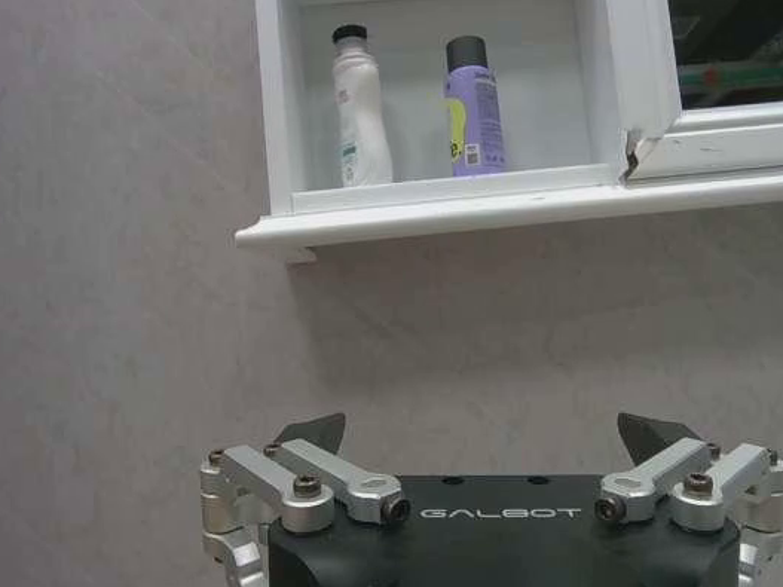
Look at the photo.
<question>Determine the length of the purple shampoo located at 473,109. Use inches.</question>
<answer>The overall length of the purple shampoo located at 473,109 works out to 4.7 inches.</answer>
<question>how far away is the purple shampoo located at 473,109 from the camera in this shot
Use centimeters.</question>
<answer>The distance from the camera to the purple shampoo located at 473,109 is 47.4 centimeters.</answer>
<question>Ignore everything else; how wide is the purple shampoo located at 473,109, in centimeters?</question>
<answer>A gripper closing on the purple shampoo located at 473,109 needs an opening of about 4.2 centimeters.</answer>
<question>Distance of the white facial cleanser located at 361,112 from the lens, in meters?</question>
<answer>In this image, the depth of the white facial cleanser located at 361,112 is roughly 0.490 meters.</answer>
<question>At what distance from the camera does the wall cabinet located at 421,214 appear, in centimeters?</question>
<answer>The wall cabinet located at 421,214 is at a depth of 43.5 centimeters.</answer>
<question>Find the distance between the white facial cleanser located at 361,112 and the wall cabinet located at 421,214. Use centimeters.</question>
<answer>The segment joining the white facial cleanser located at 361,112 and the wall cabinet located at 421,214 has a length of 12.1 centimeters.</answer>
